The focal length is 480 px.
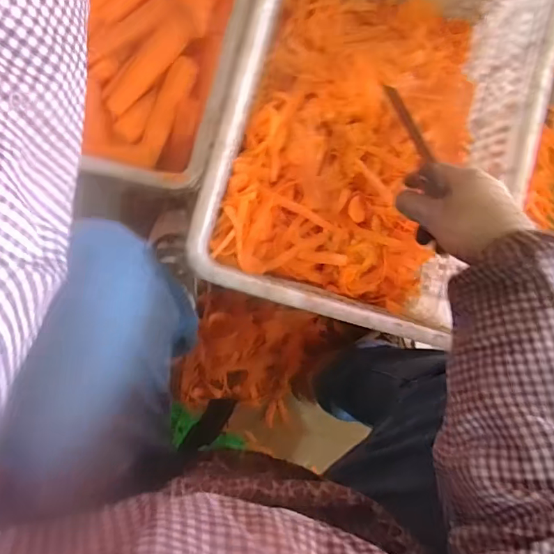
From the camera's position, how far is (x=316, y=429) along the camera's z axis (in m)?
0.808

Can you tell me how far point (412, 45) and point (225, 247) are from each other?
0.404 m

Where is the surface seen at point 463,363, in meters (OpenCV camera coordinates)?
(0.128, 0.058, 0.339)

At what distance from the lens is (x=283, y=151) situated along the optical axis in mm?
660

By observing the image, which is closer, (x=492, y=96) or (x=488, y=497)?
(x=488, y=497)

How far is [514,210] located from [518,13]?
40.4 centimetres

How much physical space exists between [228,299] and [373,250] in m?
0.226

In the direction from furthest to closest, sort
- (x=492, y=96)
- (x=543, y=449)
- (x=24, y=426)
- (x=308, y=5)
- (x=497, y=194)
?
(x=308, y=5) → (x=492, y=96) → (x=497, y=194) → (x=24, y=426) → (x=543, y=449)

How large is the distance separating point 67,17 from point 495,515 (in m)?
0.381

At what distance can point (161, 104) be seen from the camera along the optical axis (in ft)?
1.948

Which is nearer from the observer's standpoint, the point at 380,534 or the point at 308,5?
the point at 380,534

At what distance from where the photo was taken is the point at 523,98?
21.35 inches

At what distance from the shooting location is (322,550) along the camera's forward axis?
25.9 centimetres

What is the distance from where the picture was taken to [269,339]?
75.3 cm

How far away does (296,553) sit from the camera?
0.799 feet

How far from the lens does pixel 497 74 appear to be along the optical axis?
61.2 cm

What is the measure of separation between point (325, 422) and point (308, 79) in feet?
1.748

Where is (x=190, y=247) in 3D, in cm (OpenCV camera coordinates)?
(-8.8, -3.1, 49.4)

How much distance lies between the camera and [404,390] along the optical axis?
1.516 feet

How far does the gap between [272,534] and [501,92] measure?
583 mm

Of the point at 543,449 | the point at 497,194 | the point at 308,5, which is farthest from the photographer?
the point at 308,5

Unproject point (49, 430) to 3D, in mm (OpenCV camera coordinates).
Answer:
(-152, 101, 336)

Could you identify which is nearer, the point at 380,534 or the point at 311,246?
the point at 380,534
